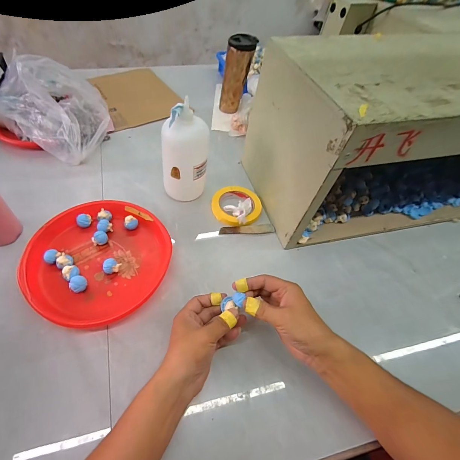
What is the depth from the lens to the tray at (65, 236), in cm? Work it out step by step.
Opposite edges: (18, 265), (169, 265)
Real size across the view: about 28.1 cm
Size in pixels = 169 - 18 = 151 px
Focal length: about 270 px
Distance = focal length * real size / size in pixels = 270 * 28.1 / 151 = 50.2 cm
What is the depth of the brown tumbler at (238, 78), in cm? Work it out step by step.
Opposite edges: (245, 33), (222, 112)
Real size across the view: about 23.7 cm
Size in pixels = sqrt((245 - 222)^2 + (112 - 33)^2) = 82 px
Distance = focal length * real size / size in pixels = 270 * 23.7 / 82 = 78.0 cm
